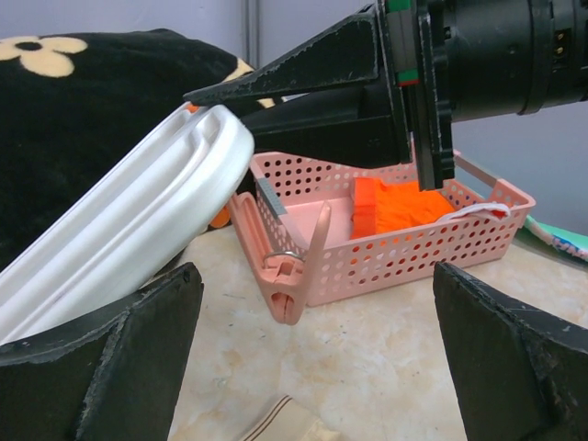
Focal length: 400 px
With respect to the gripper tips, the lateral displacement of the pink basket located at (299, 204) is 2 cm to the left.
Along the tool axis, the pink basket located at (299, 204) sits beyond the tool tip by 30 cm.
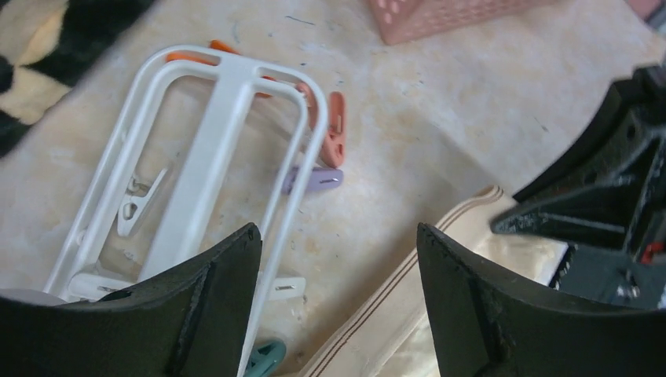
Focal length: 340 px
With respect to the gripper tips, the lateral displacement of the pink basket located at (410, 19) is 5 cm to the right.
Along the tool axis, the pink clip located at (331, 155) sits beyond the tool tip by 10 cm.
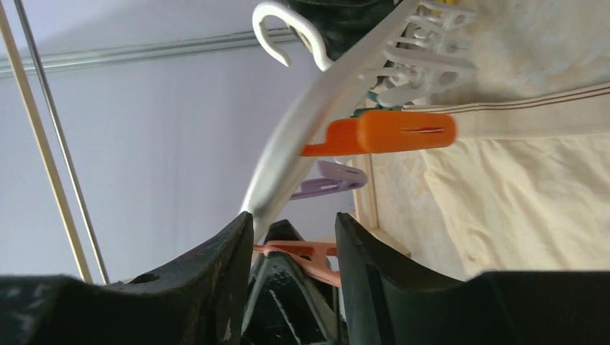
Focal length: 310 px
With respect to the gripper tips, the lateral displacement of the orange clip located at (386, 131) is 4 cm to the right.
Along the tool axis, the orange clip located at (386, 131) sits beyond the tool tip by 3 cm.
